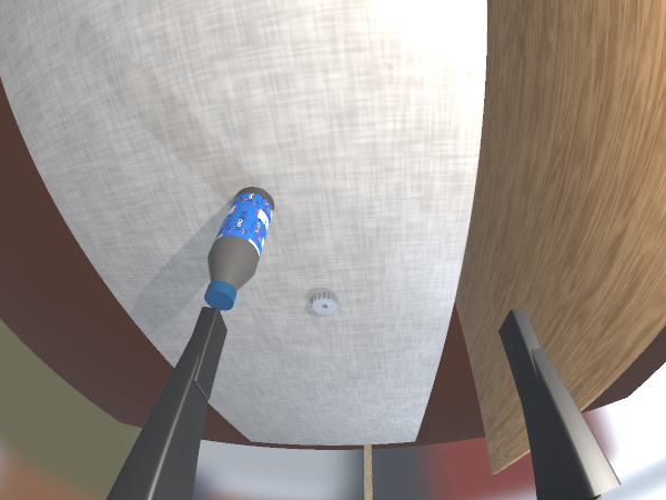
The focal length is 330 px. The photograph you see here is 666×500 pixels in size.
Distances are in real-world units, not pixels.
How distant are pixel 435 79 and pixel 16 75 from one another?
578mm

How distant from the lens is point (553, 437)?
74 mm

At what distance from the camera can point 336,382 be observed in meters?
0.755

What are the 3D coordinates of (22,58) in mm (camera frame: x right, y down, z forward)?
(-438, -265, 261)

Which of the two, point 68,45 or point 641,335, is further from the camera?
point 641,335

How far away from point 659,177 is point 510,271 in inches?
25.25

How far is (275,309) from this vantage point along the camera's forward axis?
570mm

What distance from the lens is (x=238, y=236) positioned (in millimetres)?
335

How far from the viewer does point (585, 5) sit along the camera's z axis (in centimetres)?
34.8

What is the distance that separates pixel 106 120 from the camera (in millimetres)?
341

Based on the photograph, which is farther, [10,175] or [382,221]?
[10,175]

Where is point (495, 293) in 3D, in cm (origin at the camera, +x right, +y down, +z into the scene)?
(55.9, 15.3, 104.1)

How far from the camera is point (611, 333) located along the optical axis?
0.431 m

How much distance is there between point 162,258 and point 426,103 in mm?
455

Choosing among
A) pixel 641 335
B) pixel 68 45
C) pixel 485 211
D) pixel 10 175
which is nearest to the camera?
pixel 68 45

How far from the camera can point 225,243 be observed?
32.4 cm

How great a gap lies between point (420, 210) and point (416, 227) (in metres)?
0.028
